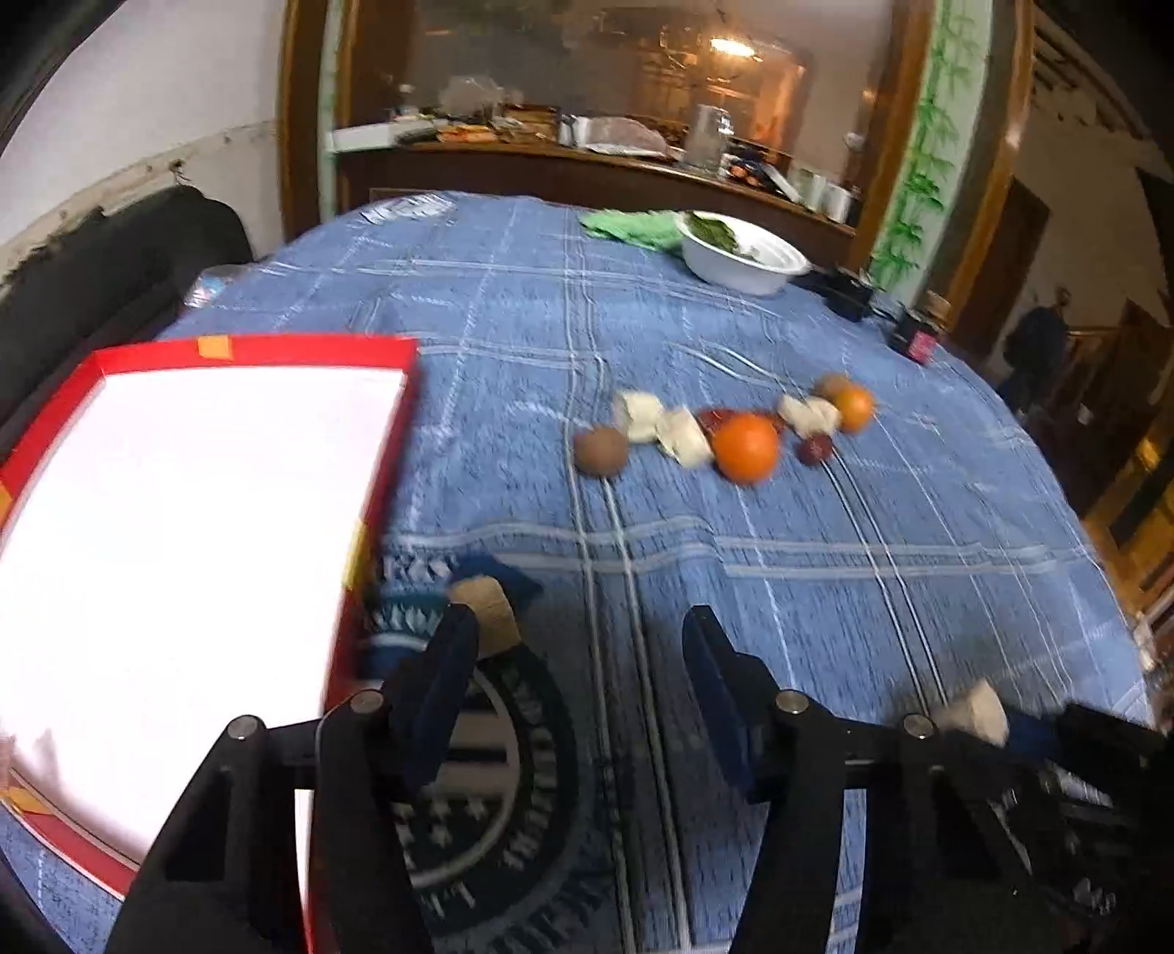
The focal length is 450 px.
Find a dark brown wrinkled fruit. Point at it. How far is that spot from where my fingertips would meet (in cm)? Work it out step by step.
Where the fingertips would meet: pixel (581, 614), depth ~ 13.1 cm
Dark brown wrinkled fruit: pixel (601, 448), depth ~ 17.9 cm
Ahead = object depth - fingertip depth = 17.9 - 13.1 = 4.8 cm
Right of the fingertips ~ 0.8 cm
Down from the fingertips ~ -5.4 cm
Total distance = sqrt(ahead**2 + right**2 + down**2) = sqrt(4.8**2 + 0.8**2 + (-5.4)**2) = 7.3 cm
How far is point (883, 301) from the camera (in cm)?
45.6
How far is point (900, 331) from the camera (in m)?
0.383
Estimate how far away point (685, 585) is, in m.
0.155
